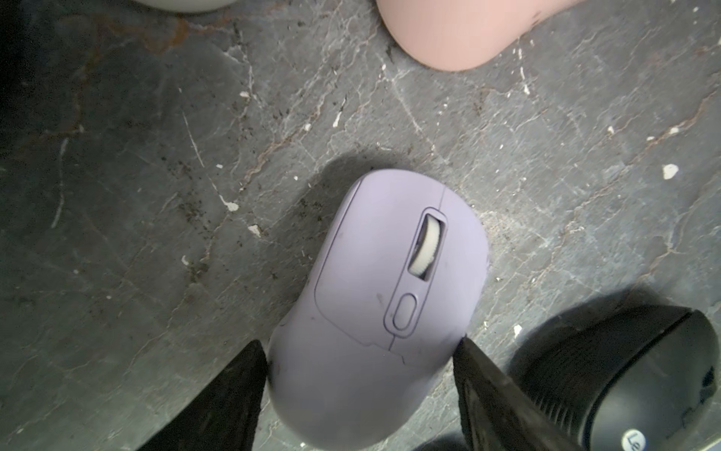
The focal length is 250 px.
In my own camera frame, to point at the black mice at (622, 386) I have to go down.
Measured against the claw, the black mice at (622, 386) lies right.
